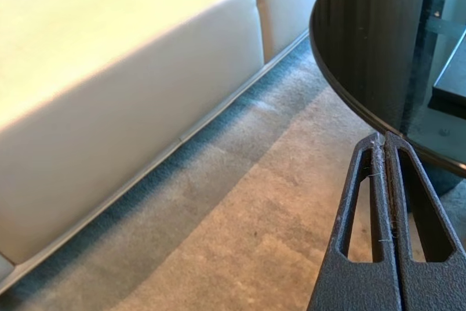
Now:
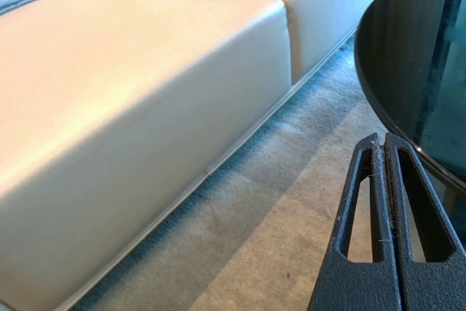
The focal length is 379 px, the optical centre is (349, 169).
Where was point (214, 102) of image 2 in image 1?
[185, 73]
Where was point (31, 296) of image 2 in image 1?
[12, 239]
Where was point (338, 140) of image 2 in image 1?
[309, 116]
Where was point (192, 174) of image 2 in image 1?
[166, 140]
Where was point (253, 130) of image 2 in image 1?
[227, 104]
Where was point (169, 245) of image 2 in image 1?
[146, 208]
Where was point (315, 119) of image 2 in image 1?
[289, 97]
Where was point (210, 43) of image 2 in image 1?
[179, 17]
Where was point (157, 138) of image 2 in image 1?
[129, 102]
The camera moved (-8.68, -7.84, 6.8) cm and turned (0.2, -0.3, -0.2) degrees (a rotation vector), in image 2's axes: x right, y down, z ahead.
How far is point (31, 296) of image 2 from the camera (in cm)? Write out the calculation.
Match in image 1: (12, 239)
Lens distortion: small
With the camera's turn undone = (12, 239) rotated by (-0.2, 0.3, 0.2) degrees = (15, 239)
Disparity in y = 239 − 296 = -57 px
Pixels from centre = 239 − 169 = 70 px
Depth = (focal length × move down − pixels from centre × move ahead) / disparity = (379 × (-7.84) − 70 × 6.8) / (-57) = (-2971.36 − 476) / (-57) = -3447.36 / (-57) = 60.5 cm
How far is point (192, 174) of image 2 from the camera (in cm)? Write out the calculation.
Match in image 1: (166, 140)
Lens distortion: small
With the camera's turn undone = (166, 140) rotated by (-0.2, 0.3, 0.2) degrees = (169, 141)
Disparity in y = 141 − 174 = -33 px
Pixels from centre = 141 − 169 = -28 px
Depth = (focal length × move down − pixels from centre × move ahead) / disparity = (379 × (-7.84) − (-28) × 6.8) / (-33) = (-2971.36 − (-190.4)) / (-33) = -2780.96 / (-33) = 84.3 cm
